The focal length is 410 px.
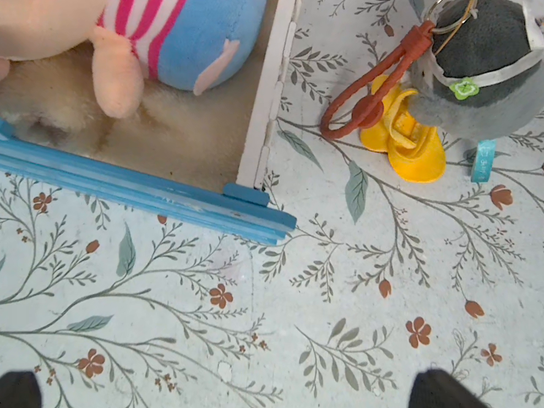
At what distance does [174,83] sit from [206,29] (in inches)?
1.34

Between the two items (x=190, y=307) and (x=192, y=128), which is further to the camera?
(x=190, y=307)

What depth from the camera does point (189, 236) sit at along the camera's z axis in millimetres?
272

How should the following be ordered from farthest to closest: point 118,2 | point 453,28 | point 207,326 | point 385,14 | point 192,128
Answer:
1. point 385,14
2. point 207,326
3. point 453,28
4. point 192,128
5. point 118,2

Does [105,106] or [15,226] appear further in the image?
[15,226]

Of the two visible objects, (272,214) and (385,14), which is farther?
(385,14)

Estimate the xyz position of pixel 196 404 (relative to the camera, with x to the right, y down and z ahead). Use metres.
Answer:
(-0.047, 0.111, 0.257)

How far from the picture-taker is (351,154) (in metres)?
0.290

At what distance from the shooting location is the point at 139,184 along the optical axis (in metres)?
0.183

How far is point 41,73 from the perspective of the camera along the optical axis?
0.187m

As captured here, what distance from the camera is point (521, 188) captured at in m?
0.294

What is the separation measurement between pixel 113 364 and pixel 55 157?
13.5cm

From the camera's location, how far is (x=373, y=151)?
0.952 ft

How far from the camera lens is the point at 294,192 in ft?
0.929

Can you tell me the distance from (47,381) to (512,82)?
0.316 metres

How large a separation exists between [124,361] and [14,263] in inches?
3.72

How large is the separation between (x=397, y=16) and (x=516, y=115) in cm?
11.7

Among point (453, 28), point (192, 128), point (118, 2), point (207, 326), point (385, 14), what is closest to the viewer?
point (118, 2)

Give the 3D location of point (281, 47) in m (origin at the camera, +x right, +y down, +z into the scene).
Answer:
(0.003, -0.072, 0.195)

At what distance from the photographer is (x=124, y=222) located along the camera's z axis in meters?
0.271

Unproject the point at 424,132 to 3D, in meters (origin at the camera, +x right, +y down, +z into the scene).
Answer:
(0.100, -0.046, 0.281)

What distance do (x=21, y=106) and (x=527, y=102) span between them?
0.270 metres

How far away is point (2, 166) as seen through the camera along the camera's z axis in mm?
238
